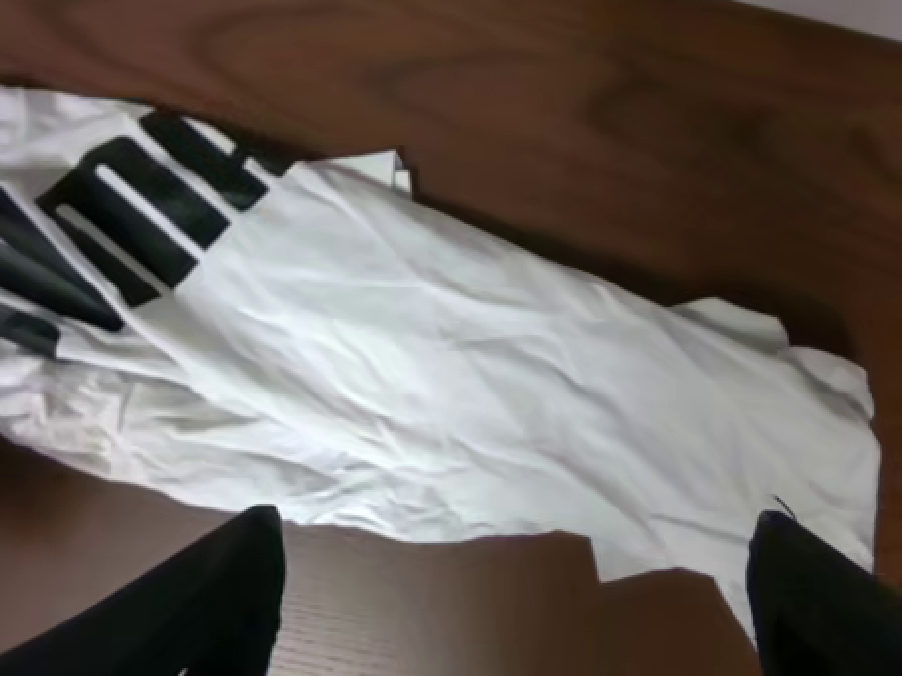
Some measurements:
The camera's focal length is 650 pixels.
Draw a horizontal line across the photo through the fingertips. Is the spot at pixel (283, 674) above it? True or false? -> False.
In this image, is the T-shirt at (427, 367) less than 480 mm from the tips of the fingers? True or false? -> True.
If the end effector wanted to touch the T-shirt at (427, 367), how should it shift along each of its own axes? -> Left by 51 mm, down by 97 mm, forward by 239 mm.
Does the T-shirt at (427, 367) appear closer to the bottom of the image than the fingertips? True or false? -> False.
